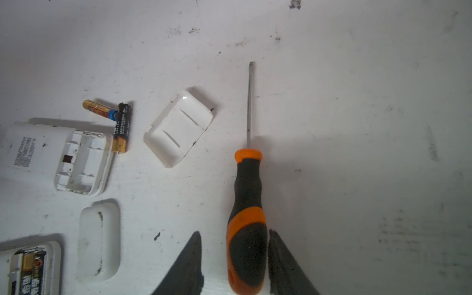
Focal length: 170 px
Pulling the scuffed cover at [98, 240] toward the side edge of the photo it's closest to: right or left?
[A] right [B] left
B
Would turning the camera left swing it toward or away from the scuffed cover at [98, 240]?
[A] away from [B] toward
B
